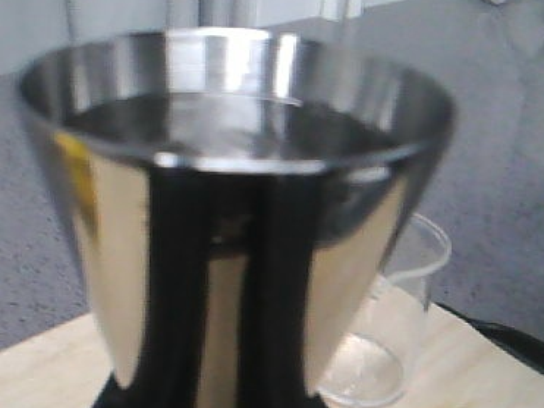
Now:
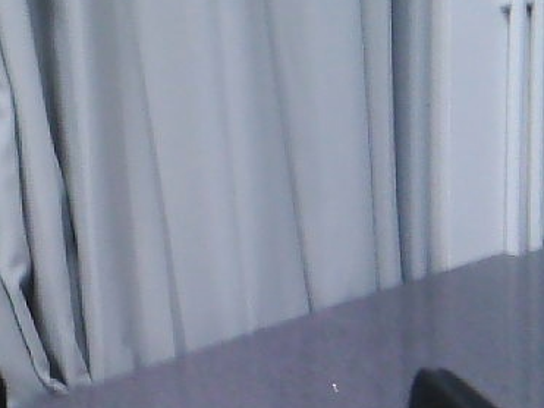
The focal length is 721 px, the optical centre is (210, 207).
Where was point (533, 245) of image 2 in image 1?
[351, 12]
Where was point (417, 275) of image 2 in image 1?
hidden
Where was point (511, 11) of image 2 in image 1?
out of view
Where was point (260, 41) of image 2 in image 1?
out of view
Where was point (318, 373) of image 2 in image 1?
hidden
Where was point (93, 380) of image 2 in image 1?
out of view
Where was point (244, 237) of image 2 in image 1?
out of view
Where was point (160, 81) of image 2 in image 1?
out of view
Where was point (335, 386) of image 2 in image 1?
hidden
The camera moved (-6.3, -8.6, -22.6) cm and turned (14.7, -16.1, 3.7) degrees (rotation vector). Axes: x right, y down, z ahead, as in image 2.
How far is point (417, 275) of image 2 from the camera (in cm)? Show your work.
Same point in image 1: hidden, so can't triangulate
Depth by eye ≈ 99.0 cm
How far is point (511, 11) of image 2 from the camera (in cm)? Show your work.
Same point in image 1: out of view, so can't triangulate
Depth by eye ≈ 98.2 cm
